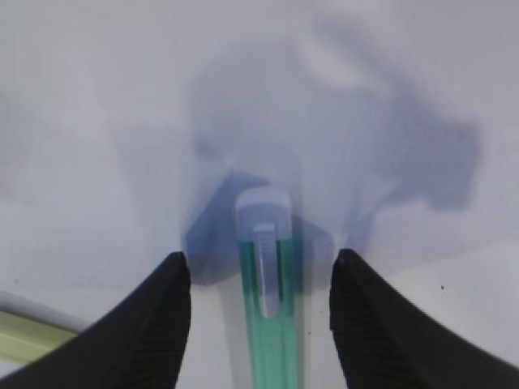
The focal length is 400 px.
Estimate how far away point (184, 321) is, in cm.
11.0
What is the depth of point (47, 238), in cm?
12.3
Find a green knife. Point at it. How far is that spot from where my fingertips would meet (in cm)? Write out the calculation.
Where the fingertips would meet: at (257, 262), depth ≈ 12.1 cm
Green knife: at (268, 324), depth ≈ 12.0 cm
Forward = object depth - fingertip depth = 12.0 - 12.1 = -0.1 cm
Right of the fingertips ≈ 0.3 cm
Down from the fingertips ≈ 1.8 cm
Distance = √(forward² + right² + down²) = √((-0.1)² + 0.3² + 1.8²) = 1.8 cm
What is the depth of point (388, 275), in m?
0.12
